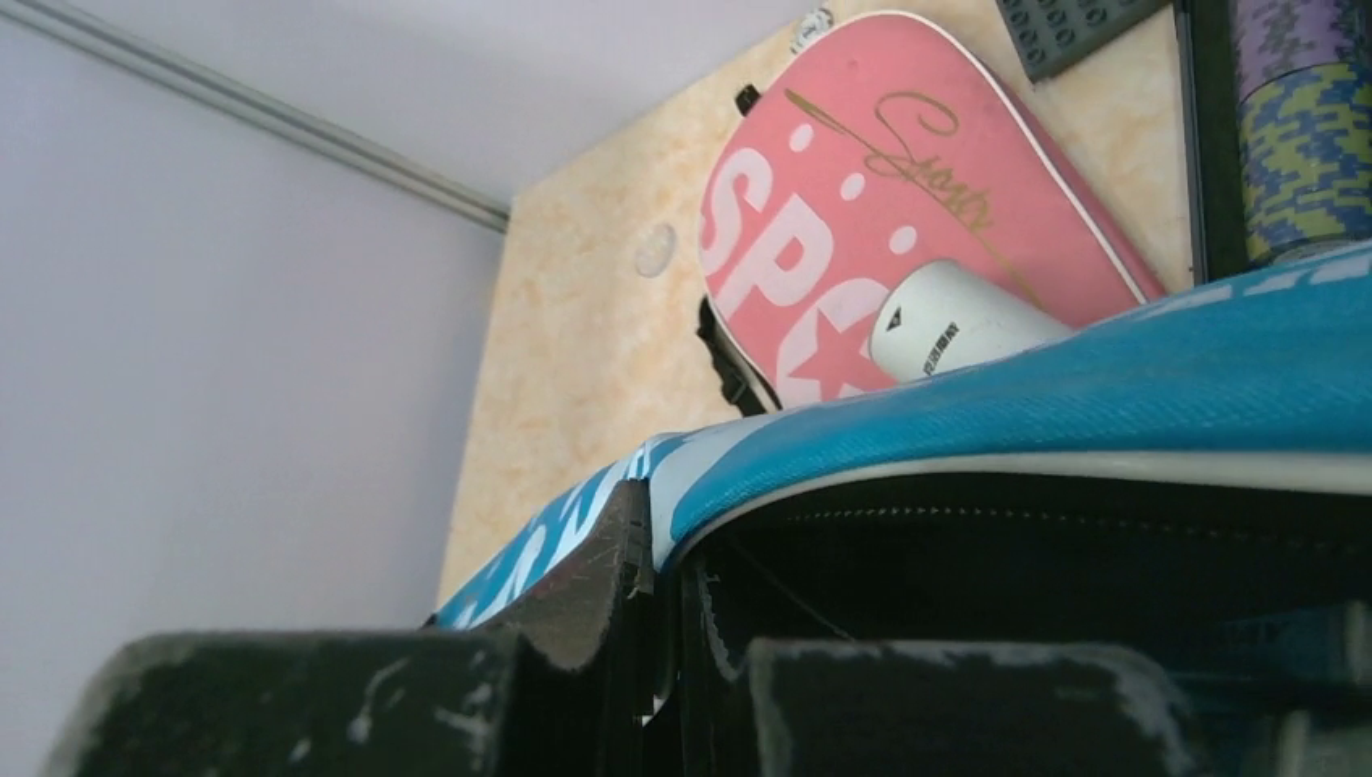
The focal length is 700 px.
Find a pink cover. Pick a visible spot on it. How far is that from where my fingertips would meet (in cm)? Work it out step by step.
Where the fingertips would meet: at (667, 490), depth ≈ 14.9 cm
Pink cover: at (893, 169), depth ≈ 43.4 cm
Forward = object depth - fingertip depth = 43.4 - 14.9 = 28.5 cm
Right of the fingertips ≈ 13.3 cm
Down from the fingertips ≈ -16.0 cm
Distance = √(forward² + right² + down²) = √(28.5² + 13.3² + (-16.0)²) = 35.3 cm
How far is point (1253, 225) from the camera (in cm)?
25.9
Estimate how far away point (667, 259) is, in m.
0.636
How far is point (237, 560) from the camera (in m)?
0.733
